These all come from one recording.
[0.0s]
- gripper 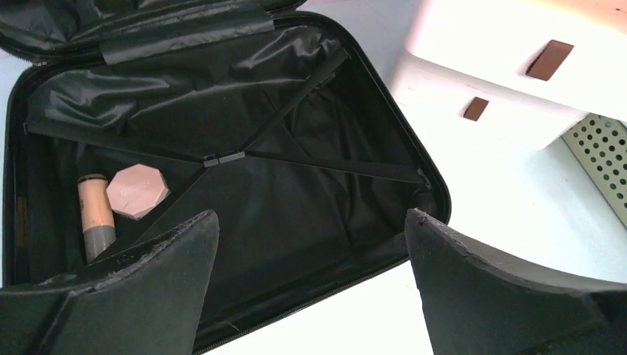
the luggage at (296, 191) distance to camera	422 mm
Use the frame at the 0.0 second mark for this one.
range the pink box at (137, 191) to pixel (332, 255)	249 mm
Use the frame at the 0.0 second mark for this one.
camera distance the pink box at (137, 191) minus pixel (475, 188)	-68 mm
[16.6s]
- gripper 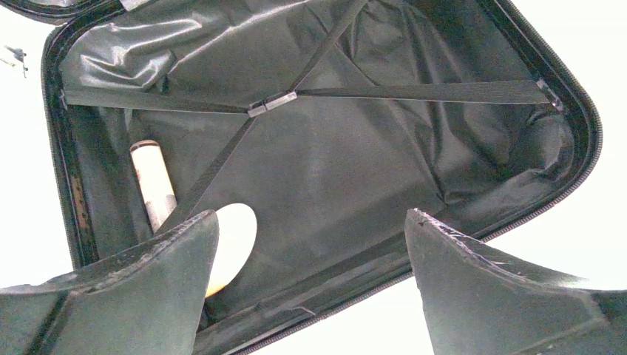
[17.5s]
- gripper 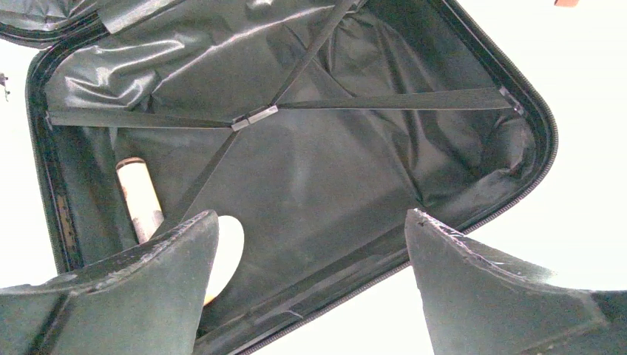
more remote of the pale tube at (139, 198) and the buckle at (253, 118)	the pale tube
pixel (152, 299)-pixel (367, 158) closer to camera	pixel (152, 299)
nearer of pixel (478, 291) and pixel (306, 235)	pixel (478, 291)
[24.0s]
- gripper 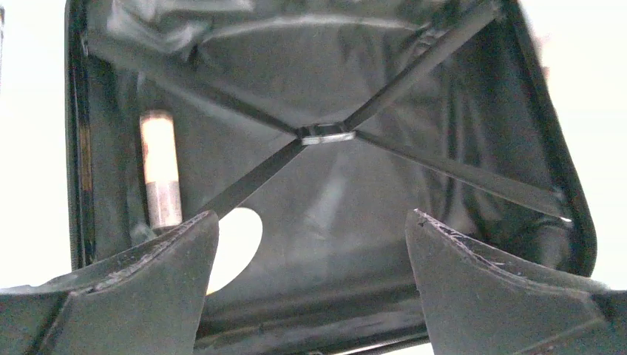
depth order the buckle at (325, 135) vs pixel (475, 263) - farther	the buckle at (325, 135)
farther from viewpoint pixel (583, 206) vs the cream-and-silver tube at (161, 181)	the cream-and-silver tube at (161, 181)
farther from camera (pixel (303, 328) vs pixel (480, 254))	pixel (303, 328)
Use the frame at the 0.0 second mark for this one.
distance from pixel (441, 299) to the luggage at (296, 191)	323 mm
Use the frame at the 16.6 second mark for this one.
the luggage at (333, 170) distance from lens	339 mm
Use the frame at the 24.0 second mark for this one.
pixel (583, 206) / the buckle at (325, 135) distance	226 mm
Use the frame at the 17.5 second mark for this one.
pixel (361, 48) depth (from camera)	396 mm
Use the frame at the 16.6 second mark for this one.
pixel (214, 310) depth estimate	317 mm
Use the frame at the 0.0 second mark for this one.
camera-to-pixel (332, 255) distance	386 mm
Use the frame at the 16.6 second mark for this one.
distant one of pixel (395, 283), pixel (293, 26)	pixel (293, 26)
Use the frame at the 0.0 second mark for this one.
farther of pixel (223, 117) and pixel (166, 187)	pixel (223, 117)
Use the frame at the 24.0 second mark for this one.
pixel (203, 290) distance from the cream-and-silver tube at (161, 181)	221 mm
